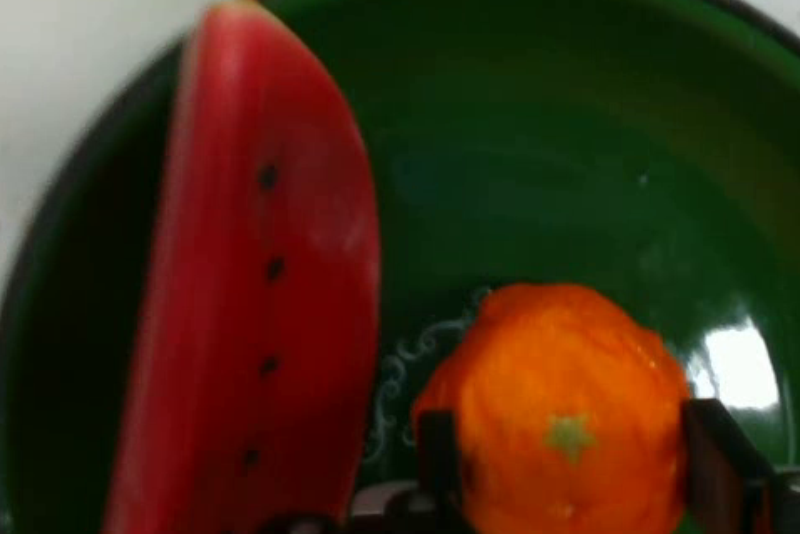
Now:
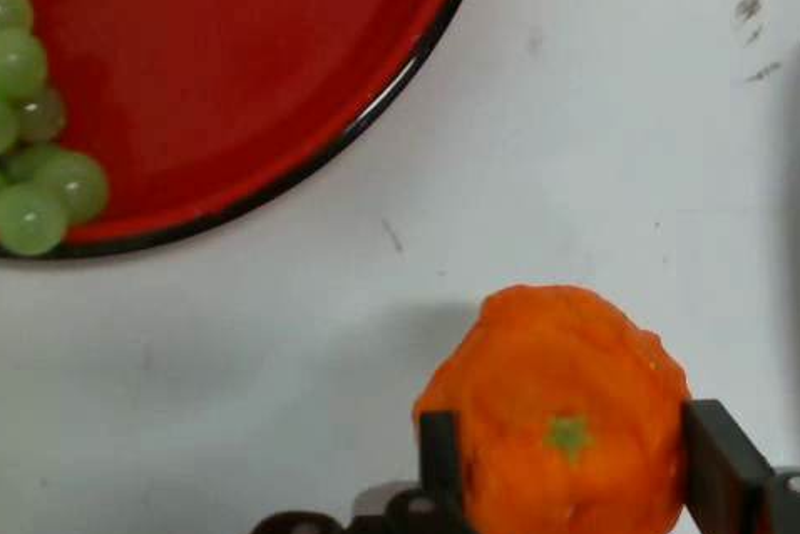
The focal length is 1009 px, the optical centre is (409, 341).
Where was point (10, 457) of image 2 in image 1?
out of view
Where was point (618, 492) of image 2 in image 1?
moved
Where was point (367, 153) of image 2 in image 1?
out of view
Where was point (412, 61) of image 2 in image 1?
out of view
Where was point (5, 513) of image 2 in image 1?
out of view
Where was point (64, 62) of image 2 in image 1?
out of view
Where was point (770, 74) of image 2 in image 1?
out of view
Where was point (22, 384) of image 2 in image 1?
out of view
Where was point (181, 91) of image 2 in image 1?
out of view
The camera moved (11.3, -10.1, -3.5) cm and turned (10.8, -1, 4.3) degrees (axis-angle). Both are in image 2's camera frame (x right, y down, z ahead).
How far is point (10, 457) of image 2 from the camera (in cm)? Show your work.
Match in image 1: out of view, so can't triangulate
Estimated depth ≈ 28.7 cm
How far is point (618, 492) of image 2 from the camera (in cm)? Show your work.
Match in image 1: it moved, so can't triangulate
Estimated depth ≈ 18.5 cm
